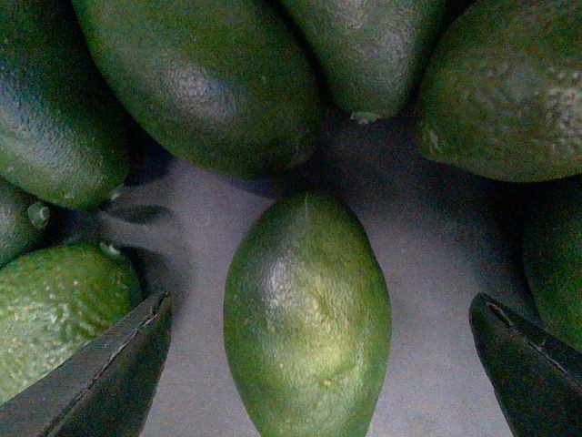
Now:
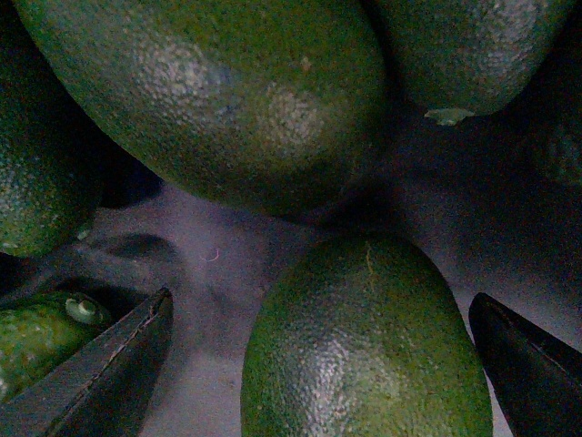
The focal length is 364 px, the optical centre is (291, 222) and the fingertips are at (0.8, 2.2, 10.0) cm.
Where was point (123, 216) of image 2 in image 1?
[138, 192]
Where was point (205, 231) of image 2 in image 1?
[199, 203]
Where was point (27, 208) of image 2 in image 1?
[84, 170]
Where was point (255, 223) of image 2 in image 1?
[237, 197]
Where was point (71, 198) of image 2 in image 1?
[111, 167]
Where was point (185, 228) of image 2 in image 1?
[185, 201]
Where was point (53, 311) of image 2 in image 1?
[91, 246]
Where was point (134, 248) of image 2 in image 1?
[146, 217]
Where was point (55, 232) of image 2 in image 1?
[99, 190]
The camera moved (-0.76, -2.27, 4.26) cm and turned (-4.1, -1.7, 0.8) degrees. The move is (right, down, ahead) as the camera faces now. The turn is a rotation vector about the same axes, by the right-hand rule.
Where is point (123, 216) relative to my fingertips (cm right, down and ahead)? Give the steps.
Same point in image 1: (138, 192)
Lens distortion: small
Without the rotation = (138, 192) rotated by (4.1, 1.7, -0.8) degrees = (149, 168)
Shift in y = 168 − 216 = -48 px
Pixels from centre = 168 − 222 = -54 px
Depth = (focal length × move down − pixels from centre × move ahead) / shift = (364 × (-2.27) − (-54) × 4.26) / (-48) = (-826.28 − (-230.04)) / (-48) = -596.24 / (-48) = 12.4 cm
Right of the camera = (x − centre x) × depth / focal length = (123 − 291) × 12.4 / 364 = -5.7 cm
Down from the camera = (y − centre y) × depth / focal length = (216 − 222) × 12.4 / 364 = -0.2 cm
Offset = (right, down, depth) − fingertips = (-5.7, -0.2, 12.4) − (0.8, 2.2, 10.0) = (-6.5, -2.4, 2.4) cm
If I closed now, would that point be between the fingertips? no
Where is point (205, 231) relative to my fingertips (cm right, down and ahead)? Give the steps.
Same point in image 1: (199, 203)
Lens distortion: small
Without the rotation = (199, 203) rotated by (4.1, 1.7, -0.8) degrees = (209, 178)
Shift in y = 178 − 231 = -53 px
Pixels from centre = 178 − 222 = -44 px
Depth = (focal length × move down − pixels from centre × move ahead) / shift = (364 × (-2.27) − (-44) × 4.26) / (-53) = (-826.28 − (-187.44)) / (-53) = -638.84 / (-53) = 12.1 cm
Right of the camera = (x − centre x) × depth / focal length = (205 − 291) × 12.1 / 364 = -2.9 cm
Down from the camera = (y − centre y) × depth / focal length = (231 − 222) × 12.1 / 364 = 0.3 cm
Offset = (right, down, depth) − fingertips = (-2.9, 0.3, 12.1) − (0.8, 2.2, 10.0) = (-3.7, -1.9, 2.1) cm
If I closed now, would that point be between the fingertips? no
